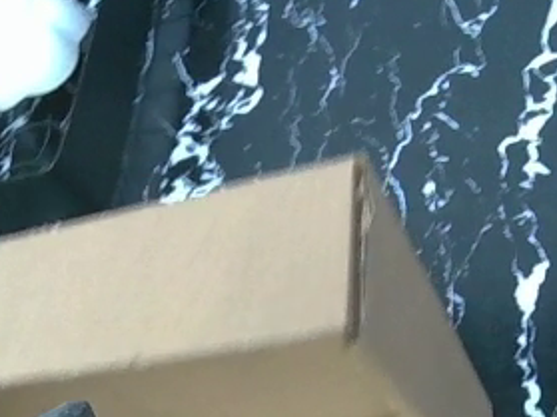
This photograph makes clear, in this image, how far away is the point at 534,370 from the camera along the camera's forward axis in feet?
1.162

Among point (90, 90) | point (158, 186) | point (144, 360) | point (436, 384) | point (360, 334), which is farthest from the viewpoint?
point (158, 186)

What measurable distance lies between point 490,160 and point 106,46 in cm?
24.8

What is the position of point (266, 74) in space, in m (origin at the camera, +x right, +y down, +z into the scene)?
(-0.007, -0.085, 0.528)

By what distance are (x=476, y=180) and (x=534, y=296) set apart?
0.252 feet

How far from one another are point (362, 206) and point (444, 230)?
8.07 inches

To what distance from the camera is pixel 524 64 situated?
17.61 inches

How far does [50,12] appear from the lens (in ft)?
1.869

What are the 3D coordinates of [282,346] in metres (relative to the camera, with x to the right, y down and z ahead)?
(0.001, 0.035, 0.197)

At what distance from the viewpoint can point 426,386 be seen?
0.245 metres

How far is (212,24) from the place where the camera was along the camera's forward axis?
0.575 m

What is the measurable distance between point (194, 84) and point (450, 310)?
0.254 metres

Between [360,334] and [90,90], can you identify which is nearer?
[360,334]

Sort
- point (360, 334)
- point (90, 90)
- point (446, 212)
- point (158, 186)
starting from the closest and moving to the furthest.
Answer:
point (360, 334)
point (446, 212)
point (90, 90)
point (158, 186)

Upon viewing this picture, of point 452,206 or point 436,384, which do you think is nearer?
point 436,384

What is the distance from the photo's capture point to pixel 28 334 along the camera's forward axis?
0.240 metres

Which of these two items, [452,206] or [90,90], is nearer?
[452,206]

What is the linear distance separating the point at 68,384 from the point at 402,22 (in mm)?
347

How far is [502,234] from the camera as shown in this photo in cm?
39.8

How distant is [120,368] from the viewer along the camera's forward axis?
217 mm

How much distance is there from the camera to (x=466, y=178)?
16.70 inches

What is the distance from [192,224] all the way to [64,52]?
36.6 centimetres

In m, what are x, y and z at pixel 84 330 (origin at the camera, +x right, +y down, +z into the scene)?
(-0.057, 0.036, 0.232)
